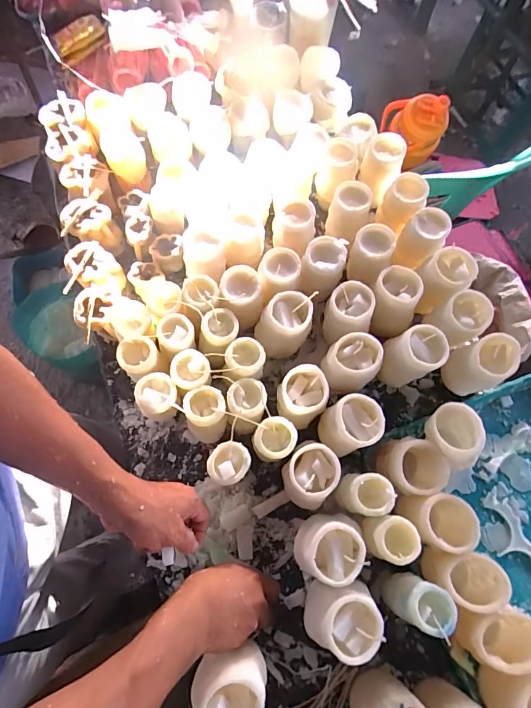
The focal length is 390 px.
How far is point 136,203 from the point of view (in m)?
0.62

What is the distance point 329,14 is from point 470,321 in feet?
2.18

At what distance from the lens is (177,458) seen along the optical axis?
56.1cm

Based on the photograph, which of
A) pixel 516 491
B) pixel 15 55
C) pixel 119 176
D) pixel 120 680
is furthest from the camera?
pixel 15 55

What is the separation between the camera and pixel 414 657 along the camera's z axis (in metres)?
0.49

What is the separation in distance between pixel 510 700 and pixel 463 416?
0.999 feet

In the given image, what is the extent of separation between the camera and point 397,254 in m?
0.63

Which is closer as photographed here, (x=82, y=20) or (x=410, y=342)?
(x=410, y=342)

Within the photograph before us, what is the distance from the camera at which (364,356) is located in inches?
20.83

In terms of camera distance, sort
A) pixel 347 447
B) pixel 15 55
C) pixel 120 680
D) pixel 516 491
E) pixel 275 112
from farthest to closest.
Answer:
pixel 15 55 > pixel 275 112 > pixel 516 491 > pixel 347 447 > pixel 120 680

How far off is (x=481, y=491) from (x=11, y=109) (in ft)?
5.30

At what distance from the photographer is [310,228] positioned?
1.891ft

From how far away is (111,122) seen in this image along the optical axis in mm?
647

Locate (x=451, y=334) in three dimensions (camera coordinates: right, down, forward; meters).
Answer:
(0.259, -0.028, 0.539)

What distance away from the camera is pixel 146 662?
0.34 m

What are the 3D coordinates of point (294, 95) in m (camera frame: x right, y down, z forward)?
(0.053, -0.465, 0.698)

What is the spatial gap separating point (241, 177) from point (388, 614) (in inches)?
26.29

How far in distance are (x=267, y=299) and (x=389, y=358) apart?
19.0cm

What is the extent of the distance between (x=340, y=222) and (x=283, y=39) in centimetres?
45.4

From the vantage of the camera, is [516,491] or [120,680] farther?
[516,491]

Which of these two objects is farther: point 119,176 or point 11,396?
point 119,176

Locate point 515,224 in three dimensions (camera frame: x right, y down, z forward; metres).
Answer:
(1.005, -0.520, 1.560)

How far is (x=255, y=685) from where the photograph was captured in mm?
395
